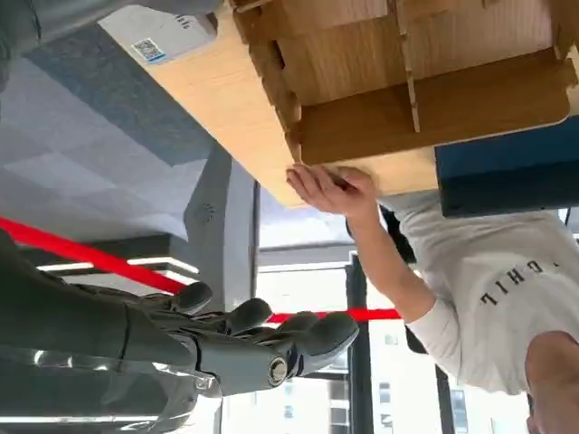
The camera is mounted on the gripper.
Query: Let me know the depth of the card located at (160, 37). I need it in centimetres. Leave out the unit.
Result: 34.1
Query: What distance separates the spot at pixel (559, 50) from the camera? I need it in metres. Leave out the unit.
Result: 0.291
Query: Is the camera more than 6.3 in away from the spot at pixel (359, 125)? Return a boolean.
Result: true
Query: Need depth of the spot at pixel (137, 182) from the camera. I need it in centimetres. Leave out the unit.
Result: 236.8
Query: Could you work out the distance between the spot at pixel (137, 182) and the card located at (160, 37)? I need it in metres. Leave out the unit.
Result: 2.194
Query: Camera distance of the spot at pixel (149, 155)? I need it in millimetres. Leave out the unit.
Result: 2068
